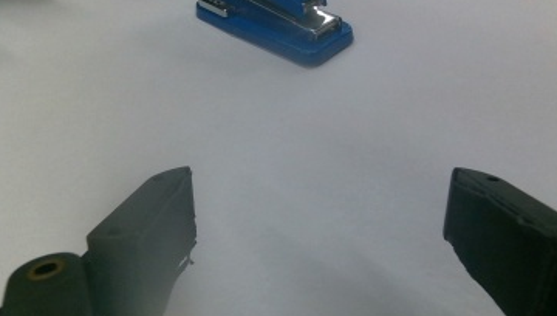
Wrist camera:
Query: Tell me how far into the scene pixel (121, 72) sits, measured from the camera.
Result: The distance between the lens and pixel (121, 72) is 24 cm.
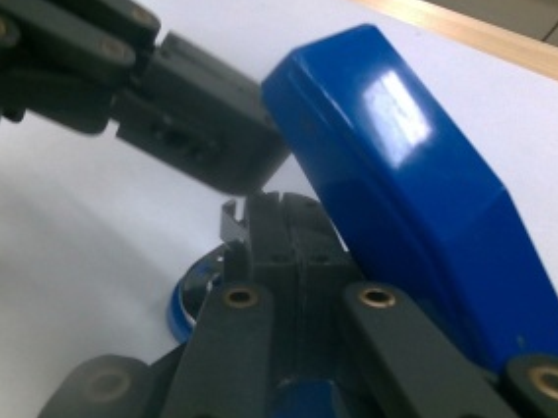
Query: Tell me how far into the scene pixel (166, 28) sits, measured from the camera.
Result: The distance between the lens and pixel (166, 28) is 28 cm.
